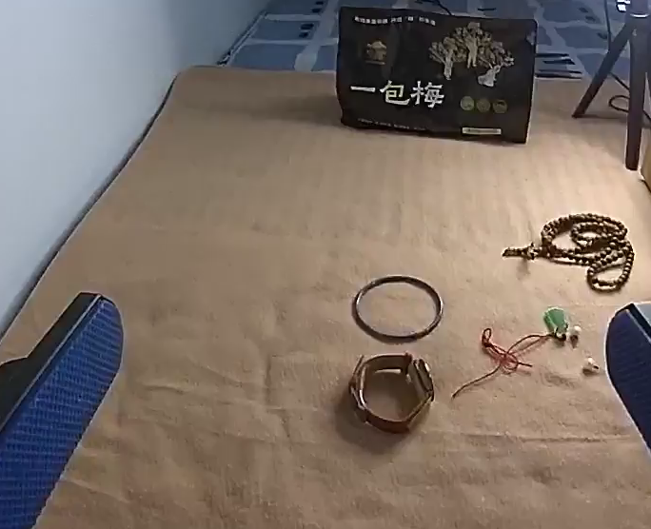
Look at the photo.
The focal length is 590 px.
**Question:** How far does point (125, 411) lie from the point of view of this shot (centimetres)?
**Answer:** ~40.9 cm

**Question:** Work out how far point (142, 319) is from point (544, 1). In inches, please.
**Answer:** ~44.2 in

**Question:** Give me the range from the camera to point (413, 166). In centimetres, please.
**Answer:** ~64.0 cm

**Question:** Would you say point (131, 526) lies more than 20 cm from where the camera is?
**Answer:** Yes

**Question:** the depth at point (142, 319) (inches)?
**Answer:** ~18.8 in

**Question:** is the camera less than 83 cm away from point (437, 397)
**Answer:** Yes

